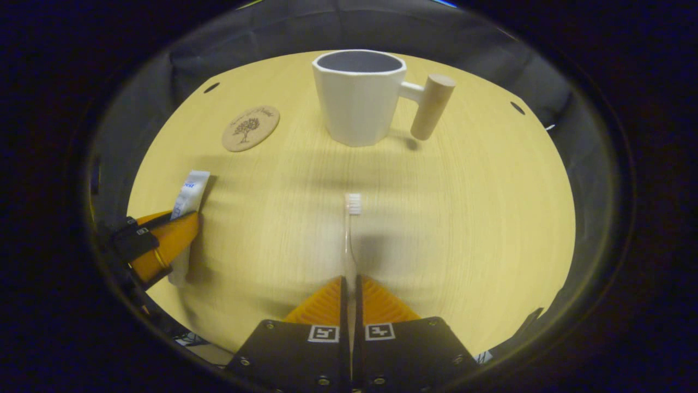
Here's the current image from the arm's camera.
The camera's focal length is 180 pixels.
Along the camera's viewing axis, the toothbrush at column 354, row 204 is 16.5 centimetres out.
Of the point at column 310, row 194 and the point at column 370, row 280, the more distant from the viewpoint is the point at column 310, row 194.
The point at column 298, row 254 lies at roughly 15.2 centimetres from the camera.
The estimated depth of the point at column 495, row 169 from the camera is 17.8 centimetres.
The point at column 407, row 73 has a depth from the camera of 24.4 centimetres.
The point at column 234, row 129 appears at a camera distance of 20.0 centimetres.
The real-world distance between the point at column 495, row 169 and the toothbrush at column 354, row 204 is approximately 20.5 centimetres.
